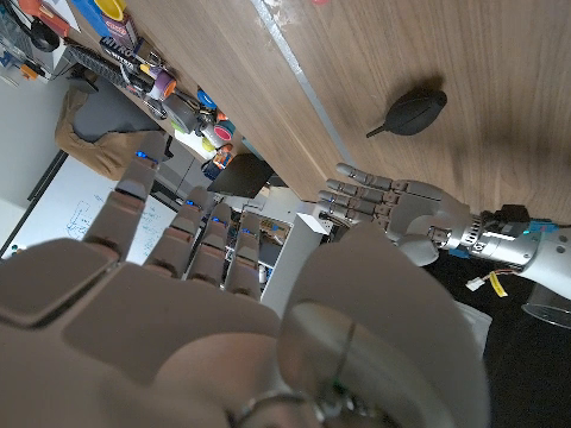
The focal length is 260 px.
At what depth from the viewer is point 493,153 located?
0.446m

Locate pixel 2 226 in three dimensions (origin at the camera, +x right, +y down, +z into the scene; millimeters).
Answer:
(-1845, 74, 1480)

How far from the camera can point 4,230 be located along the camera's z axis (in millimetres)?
1485

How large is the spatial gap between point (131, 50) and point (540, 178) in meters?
0.992

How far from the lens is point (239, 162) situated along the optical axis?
43.93 inches

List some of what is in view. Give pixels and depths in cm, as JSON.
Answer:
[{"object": "blower", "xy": [409, 112], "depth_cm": 38.5}]

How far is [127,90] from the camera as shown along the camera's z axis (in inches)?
40.43

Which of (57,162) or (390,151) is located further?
(57,162)

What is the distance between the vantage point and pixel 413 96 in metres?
0.384

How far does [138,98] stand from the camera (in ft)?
3.408

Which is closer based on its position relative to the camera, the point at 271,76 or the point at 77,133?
the point at 271,76

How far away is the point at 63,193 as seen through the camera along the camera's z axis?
1499mm

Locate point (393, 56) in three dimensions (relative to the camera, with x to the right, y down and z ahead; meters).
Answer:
(0.135, -0.188, 0.368)

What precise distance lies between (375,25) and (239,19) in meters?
0.196

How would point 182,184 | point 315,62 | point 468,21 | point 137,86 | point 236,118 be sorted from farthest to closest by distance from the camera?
1. point 182,184
2. point 137,86
3. point 236,118
4. point 315,62
5. point 468,21

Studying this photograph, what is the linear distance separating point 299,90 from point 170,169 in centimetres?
201.2

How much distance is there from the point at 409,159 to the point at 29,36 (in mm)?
1439

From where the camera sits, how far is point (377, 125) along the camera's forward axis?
0.484 metres
